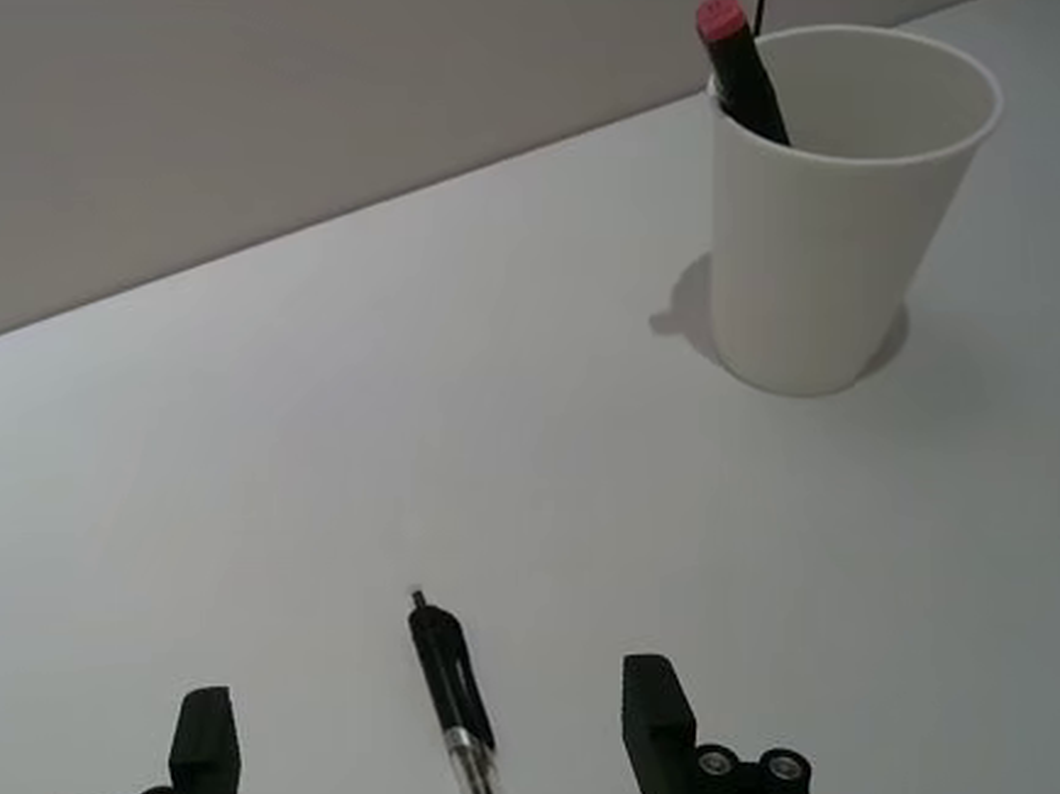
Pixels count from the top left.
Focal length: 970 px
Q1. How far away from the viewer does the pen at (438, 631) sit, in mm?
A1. Depth: 297 millimetres.

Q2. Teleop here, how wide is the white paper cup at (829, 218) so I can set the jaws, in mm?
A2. It's about 79 millimetres across.

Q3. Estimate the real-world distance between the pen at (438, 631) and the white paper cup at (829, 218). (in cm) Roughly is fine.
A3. The distance is about 17 centimetres.

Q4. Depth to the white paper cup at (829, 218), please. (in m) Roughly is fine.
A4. About 0.29 metres.

